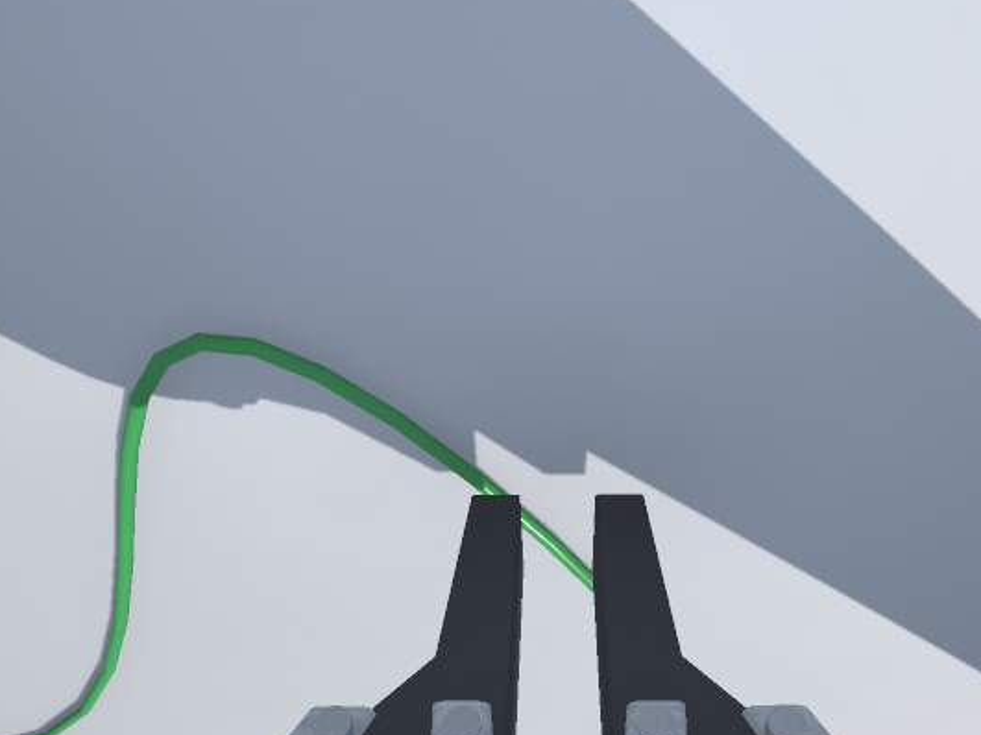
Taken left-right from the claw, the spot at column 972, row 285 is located 6 cm right.
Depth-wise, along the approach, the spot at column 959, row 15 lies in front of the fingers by 1 cm.
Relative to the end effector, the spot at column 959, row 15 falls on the right.
